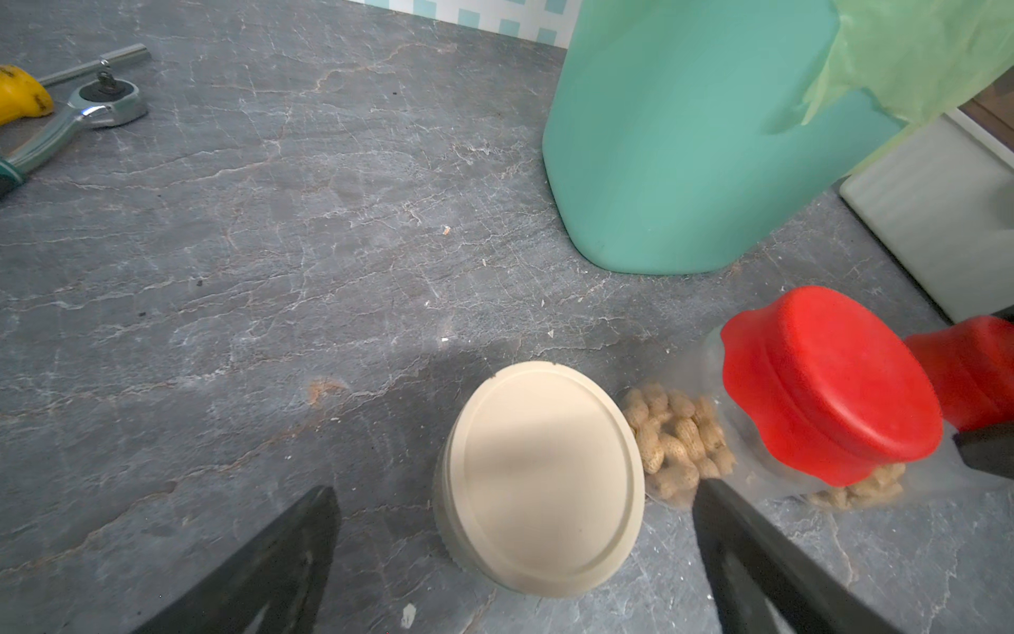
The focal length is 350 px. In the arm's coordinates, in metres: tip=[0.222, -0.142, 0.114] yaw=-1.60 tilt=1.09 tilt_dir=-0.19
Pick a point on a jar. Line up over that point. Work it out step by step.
Jar: pixel (790, 408)
Where the gripper would land: (486, 519)
Offset right in the image ≈ 0.099 m
Offset up in the image ≈ 0.031 m
Image right, in the arm's axes = (cos(yaw), sin(yaw)) = (cos(-1.60), sin(-1.60)) = (-0.029, -1.000)
Image up, in the arm's axes = (-sin(yaw), cos(yaw)) = (1.000, -0.029)
Move = offset right · image right + offset up · image up = 0.099 · (-0.029, -1.000) + 0.031 · (1.000, -0.029) = (0.028, -0.100) m
Target = tip + move = (0.222, -0.142) + (0.028, -0.100) = (0.250, -0.242) m
Distance to move = √(0.028² + (-0.100)²) = 0.104 m
Lined up before moving (within 0.02 m)? 0.104 ≥ 0.02, so no
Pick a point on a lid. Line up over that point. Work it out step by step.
Lid: pixel (544, 463)
Where the gripper would land: (486, 519)
Offset right in the image ≈ 0.021 m
Offset up in the image ≈ 0.019 m
Image right, in the arm's axes = (cos(yaw), sin(yaw)) = (cos(-1.60), sin(-1.60)) = (-0.029, -1.000)
Image up, in the arm's axes = (-sin(yaw), cos(yaw)) = (1.000, -0.029)
Move = offset right · image right + offset up · image up = 0.021 · (-0.029, -1.000) + 0.019 · (1.000, -0.029) = (0.018, -0.022) m
Target = tip + move = (0.222, -0.142) + (0.018, -0.022) = (0.240, -0.164) m
Distance to move = √(0.018² + (-0.022)²) = 0.028 m
Lined up before moving (within 0.02 m)? 0.028 ≥ 0.02, so no
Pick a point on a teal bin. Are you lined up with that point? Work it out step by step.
Teal bin: pixel (684, 161)
Where the gripper would land: (486, 519)
Offset right in the image ≈ 0.104 m
Offset up in the image ≈ 0.171 m
Image right, in the arm's axes = (cos(yaw), sin(yaw)) = (cos(-1.60), sin(-1.60)) = (-0.029, -1.000)
Image up, in the arm's axes = (-sin(yaw), cos(yaw)) = (1.000, -0.029)
Move = offset right · image right + offset up · image up = 0.104 · (-0.029, -1.000) + 0.171 · (1.000, -0.029) = (0.168, -0.109) m
Target = tip + move = (0.222, -0.142) + (0.168, -0.109) = (0.390, -0.251) m
Distance to move = √(0.168² + (-0.109)²) = 0.200 m
Lined up (within 0.02 m)? 0.200 ≥ 0.02, so no
